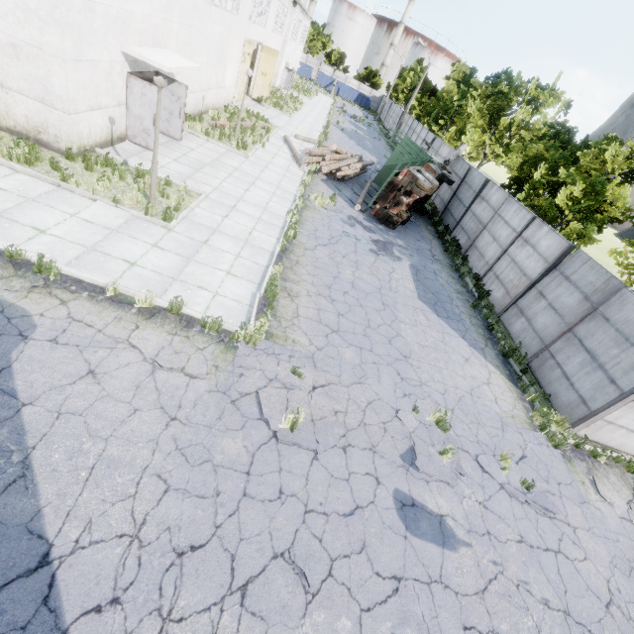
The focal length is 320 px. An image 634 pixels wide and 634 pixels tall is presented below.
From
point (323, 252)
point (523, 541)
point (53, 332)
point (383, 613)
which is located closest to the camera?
point (383, 613)

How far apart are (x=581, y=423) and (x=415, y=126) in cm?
3784

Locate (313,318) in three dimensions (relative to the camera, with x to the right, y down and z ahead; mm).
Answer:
(-96, 41, 8742)

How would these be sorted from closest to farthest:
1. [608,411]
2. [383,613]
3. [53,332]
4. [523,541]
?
[383,613] → [53,332] → [523,541] → [608,411]

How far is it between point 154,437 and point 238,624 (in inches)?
106

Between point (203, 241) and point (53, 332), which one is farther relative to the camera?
point (203, 241)

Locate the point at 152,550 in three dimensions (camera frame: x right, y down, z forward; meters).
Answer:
(-2.10, 2.96, 4.03)

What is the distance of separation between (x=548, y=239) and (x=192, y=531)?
15.0 metres

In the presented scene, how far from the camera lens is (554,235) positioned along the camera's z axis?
12.4 m

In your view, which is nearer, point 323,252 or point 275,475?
point 275,475

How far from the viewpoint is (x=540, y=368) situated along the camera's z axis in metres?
11.0

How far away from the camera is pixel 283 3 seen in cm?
2756

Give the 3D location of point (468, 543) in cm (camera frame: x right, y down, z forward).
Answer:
(273, 409, 572)

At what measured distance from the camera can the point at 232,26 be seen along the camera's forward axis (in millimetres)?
18359

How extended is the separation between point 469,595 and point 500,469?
2992mm

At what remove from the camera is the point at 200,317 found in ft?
23.2

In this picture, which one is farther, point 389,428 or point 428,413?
point 428,413

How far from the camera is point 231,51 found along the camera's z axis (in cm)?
1958

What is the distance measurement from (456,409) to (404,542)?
391cm

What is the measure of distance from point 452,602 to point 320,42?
8953cm

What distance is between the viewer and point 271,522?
4.77 m

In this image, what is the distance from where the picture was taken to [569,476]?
26.4 feet

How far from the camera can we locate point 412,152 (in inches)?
762
